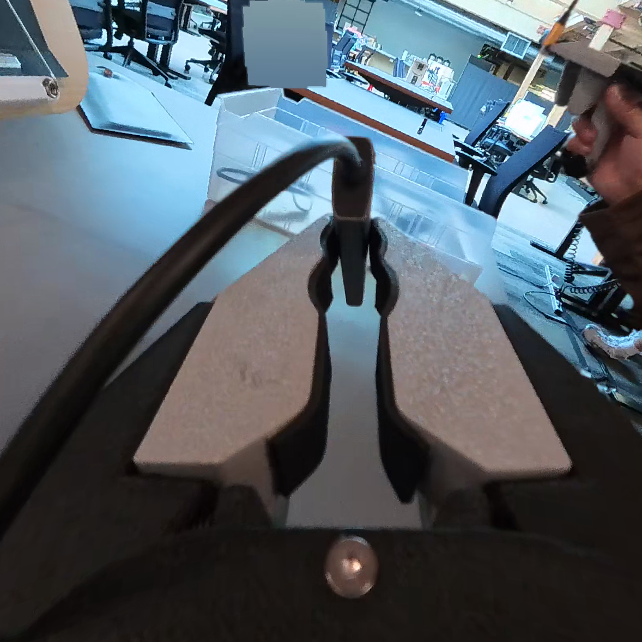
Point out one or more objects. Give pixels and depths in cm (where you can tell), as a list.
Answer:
- clear plastic bin (252, 133)
- dark slim hub (352, 246): 12.3 cm

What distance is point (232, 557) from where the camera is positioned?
0.183 ft

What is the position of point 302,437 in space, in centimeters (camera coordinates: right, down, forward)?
(-0.2, 1.8, 7.5)

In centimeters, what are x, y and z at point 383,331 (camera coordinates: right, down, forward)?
(1.3, 0.1, 9.0)

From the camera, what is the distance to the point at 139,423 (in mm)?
76

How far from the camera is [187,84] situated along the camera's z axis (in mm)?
3966

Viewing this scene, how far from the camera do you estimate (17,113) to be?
0.271 metres

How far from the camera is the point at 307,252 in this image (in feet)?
0.362

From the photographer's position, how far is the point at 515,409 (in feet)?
0.239

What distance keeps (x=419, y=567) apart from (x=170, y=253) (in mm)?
53

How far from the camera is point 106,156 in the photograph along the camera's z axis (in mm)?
439

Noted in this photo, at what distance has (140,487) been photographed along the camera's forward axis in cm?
6.8

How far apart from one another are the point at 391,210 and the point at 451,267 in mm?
85

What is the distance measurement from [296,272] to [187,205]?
1.152ft
